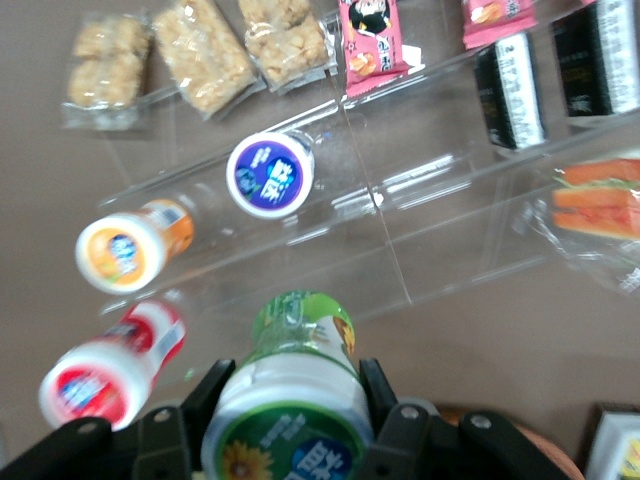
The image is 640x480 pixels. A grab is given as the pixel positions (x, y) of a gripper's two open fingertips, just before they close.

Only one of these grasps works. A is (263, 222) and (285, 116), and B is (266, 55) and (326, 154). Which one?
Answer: A

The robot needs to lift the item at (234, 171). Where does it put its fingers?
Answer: [[247, 123], [304, 217]]

